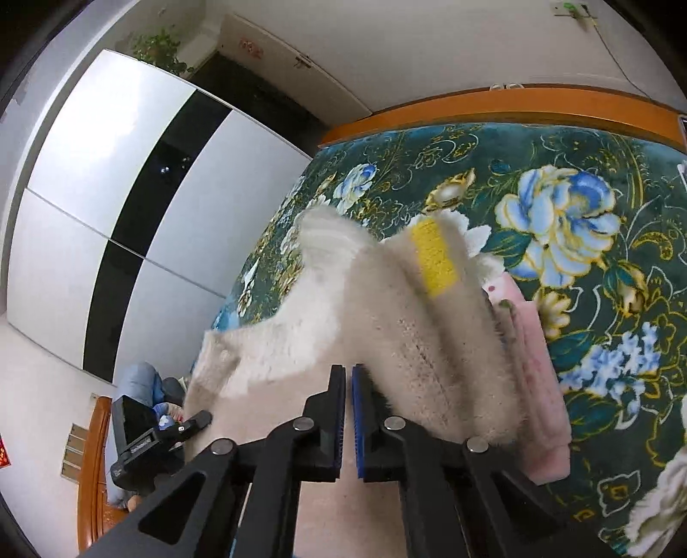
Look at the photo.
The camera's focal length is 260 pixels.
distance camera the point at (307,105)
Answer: Depth: 2338 millimetres.
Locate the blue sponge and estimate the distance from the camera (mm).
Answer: I don't see any blue sponge in this image.
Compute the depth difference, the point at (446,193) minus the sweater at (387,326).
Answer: 324 millimetres farther.
